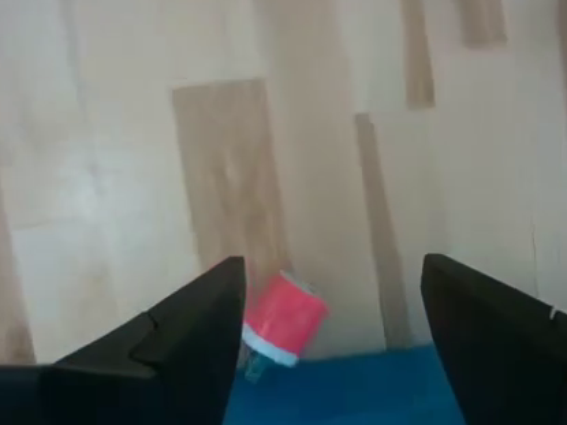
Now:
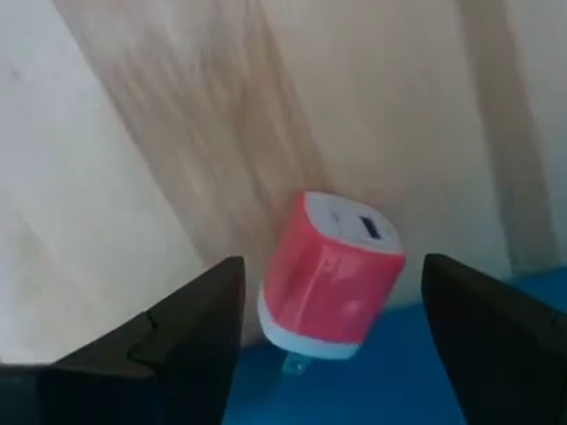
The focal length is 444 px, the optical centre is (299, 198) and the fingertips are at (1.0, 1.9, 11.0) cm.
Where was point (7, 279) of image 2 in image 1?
[76, 297]
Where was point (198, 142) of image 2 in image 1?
[226, 230]
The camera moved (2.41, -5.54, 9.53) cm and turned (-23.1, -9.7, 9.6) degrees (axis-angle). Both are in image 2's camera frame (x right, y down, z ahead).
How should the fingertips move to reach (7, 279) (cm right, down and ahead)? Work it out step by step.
Match in image 1: (76, 297)
Lens distortion: small
Corrected for the turn = (76, 297) rotated by (23.1, 9.7, -9.6) degrees = (171, 142)
Disparity in x = 171 - 7 = 164 px
Pixels from centre = 171 - 299 = -128 px
Depth = (focal length × move right - pixels from centre × move ahead) / disparity = (444 × 2.41 - (-128) × 9.53) / 164 = (1070.04 - (-1219.84)) / 164 = 2289.88 / 164 = 14.0 cm
Right of the camera = (x - centre x) × depth / focal length = (7 - 299) × 14.0 / 444 = -9.2 cm
Down from the camera = (y - centre y) × depth / focal length = (279 - 198) × 14.0 / 444 = 2.6 cm
Offset = (right, down, depth) - fingertips = (-9.2, 2.6, 14.0) - (1.0, 1.9, 11.0) = (-10.2, 0.7, 3.0) cm
Between the fingers? no
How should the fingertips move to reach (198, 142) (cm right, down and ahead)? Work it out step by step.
Match in image 1: (226, 230)
Lens distortion: small
Corrected for the turn = (226, 230) rotated by (23.1, 9.7, -9.6) degrees = (292, 53)
Disparity in x = 292 - 198 = 94 px
Pixels from centre = 292 - 299 = -7 px
Depth = (focal length × move right - pixels from centre × move ahead) / disparity = (444 × 2.41 - (-7) × 9.53) / 94 = (1070.04 - (-66.71)) / 94 = 1136.75 / 94 = 12.1 cm
Right of the camera = (x - centre x) × depth / focal length = (198 - 299) × 12.1 / 444 = -2.8 cm
Down from the camera = (y - centre y) × depth / focal length = (142 - 198) × 12.1 / 444 = -1.5 cm
Offset = (right, down, depth) - fingertips = (-2.8, -1.5, 12.1) - (1.0, 1.9, 11.0) = (-3.8, -3.4, 1.1) cm
Between the fingers? no
